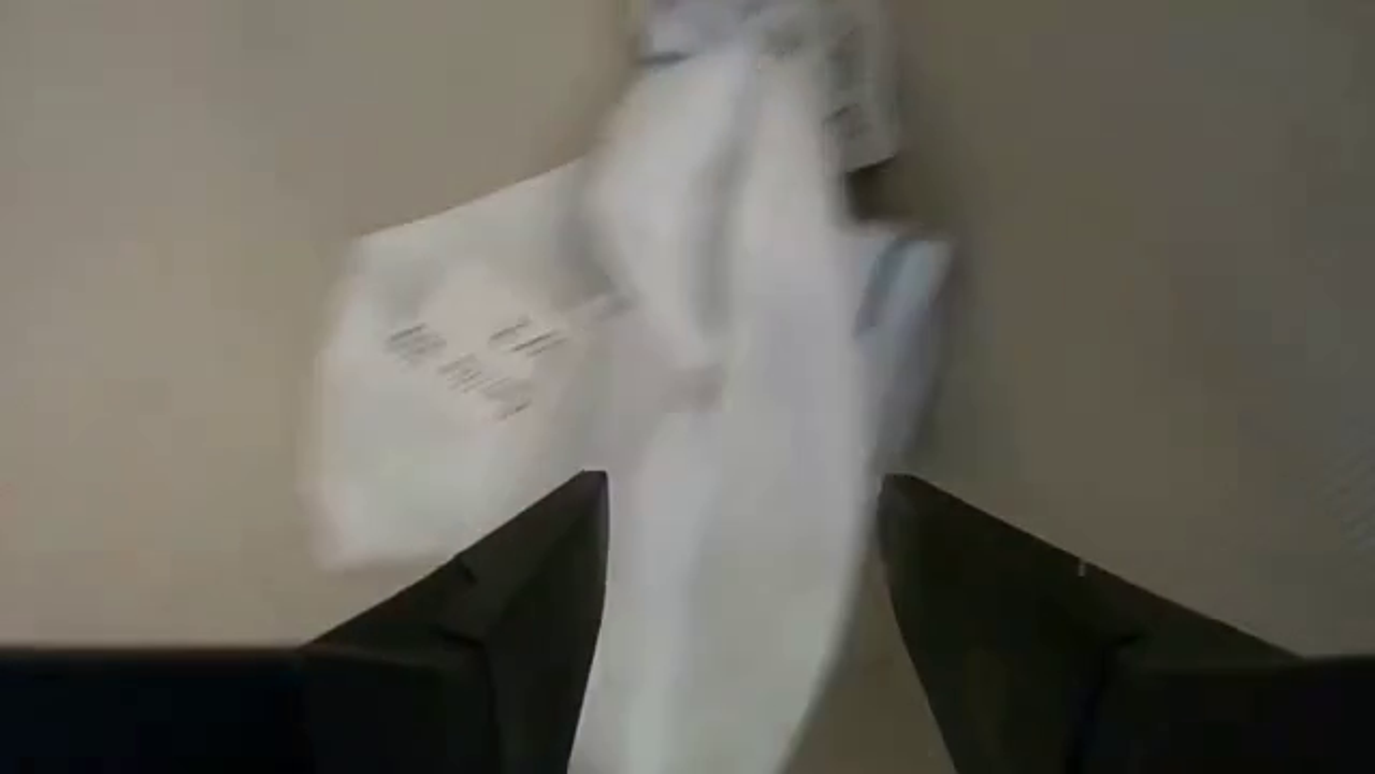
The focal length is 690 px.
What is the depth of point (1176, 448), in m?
0.286
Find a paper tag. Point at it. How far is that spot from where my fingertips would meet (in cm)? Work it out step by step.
Where the fingertips would meet: at (755, 501), depth: about 10.9 cm
Paper tag: at (480, 336), depth: about 22.9 cm
Forward = object depth - fingertip depth = 22.9 - 10.9 = 12.0 cm
Right of the fingertips: about -8.0 cm
Down from the fingertips: about -3.5 cm
Straight-line distance = sqrt(forward^2 + right^2 + down^2) = sqrt(12.0^2 + (-8.0)^2 + (-3.5)^2) = 14.8 cm
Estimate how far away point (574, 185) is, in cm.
22.8
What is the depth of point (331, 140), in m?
0.219
